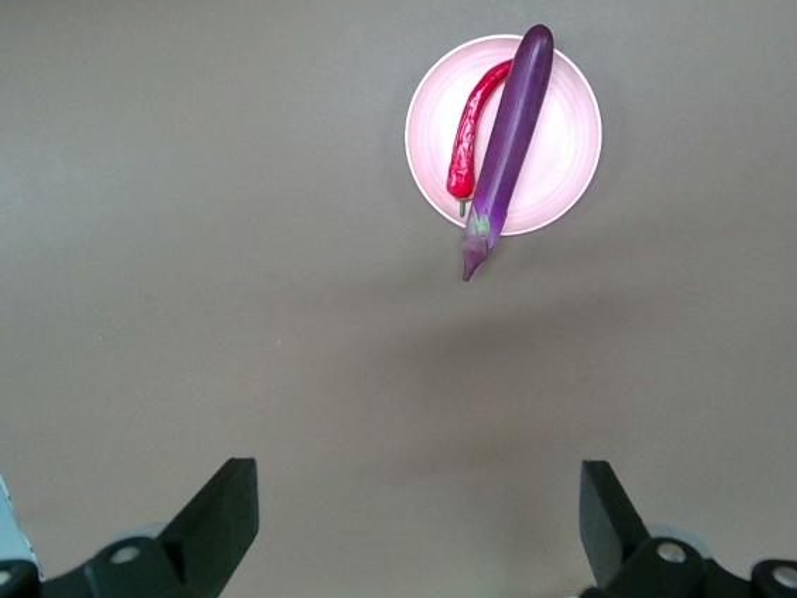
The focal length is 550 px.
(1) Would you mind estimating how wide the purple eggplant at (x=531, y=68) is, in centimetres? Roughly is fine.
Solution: Roughly 4 cm
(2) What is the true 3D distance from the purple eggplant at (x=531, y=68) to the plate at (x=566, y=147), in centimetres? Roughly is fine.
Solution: Roughly 9 cm
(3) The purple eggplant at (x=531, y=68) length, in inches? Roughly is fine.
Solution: Roughly 10 in
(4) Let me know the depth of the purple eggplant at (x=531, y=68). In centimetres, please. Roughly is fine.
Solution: Roughly 51 cm
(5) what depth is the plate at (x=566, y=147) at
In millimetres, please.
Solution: Roughly 561 mm
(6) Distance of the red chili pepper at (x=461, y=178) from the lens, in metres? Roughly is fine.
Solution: Roughly 0.56 m
